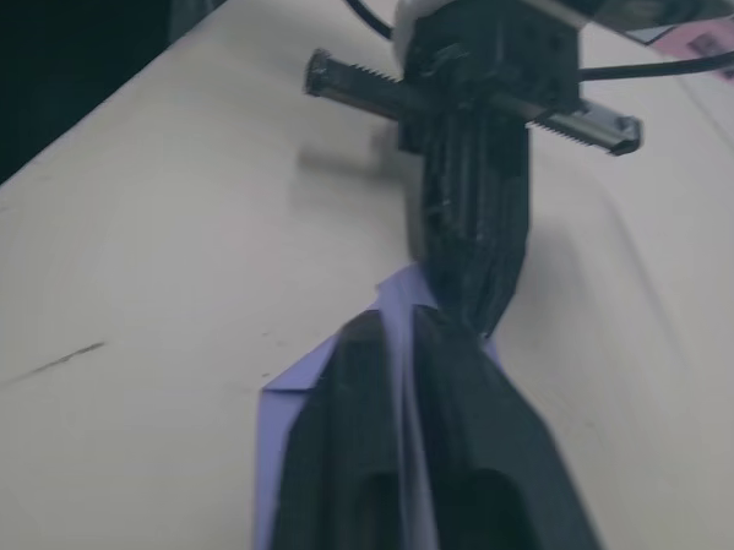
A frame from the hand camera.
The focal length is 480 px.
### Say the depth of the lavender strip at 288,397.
11.8 centimetres

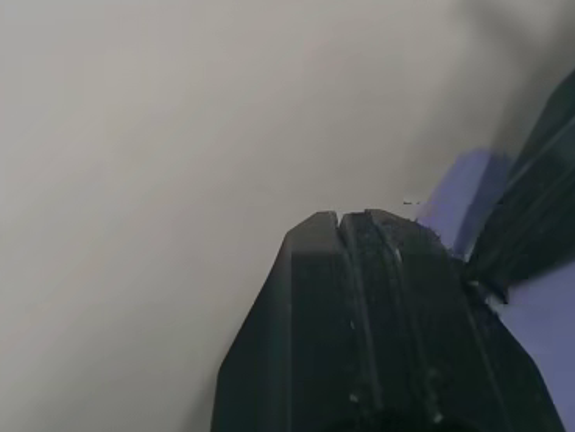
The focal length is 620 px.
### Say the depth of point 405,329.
6.4 centimetres

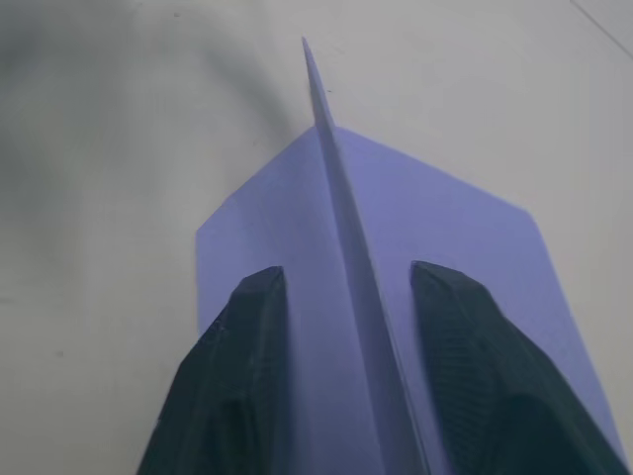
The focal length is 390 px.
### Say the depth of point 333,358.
9.4 centimetres

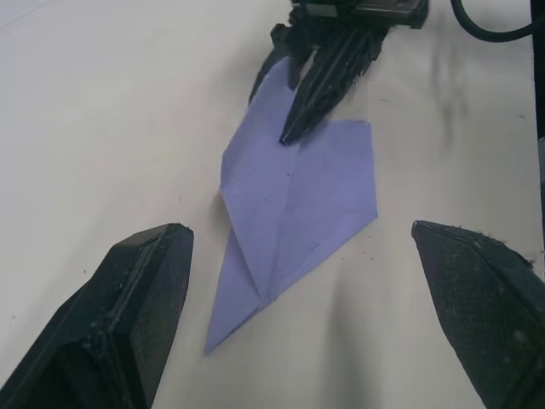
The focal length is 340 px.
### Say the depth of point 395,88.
22.7 centimetres

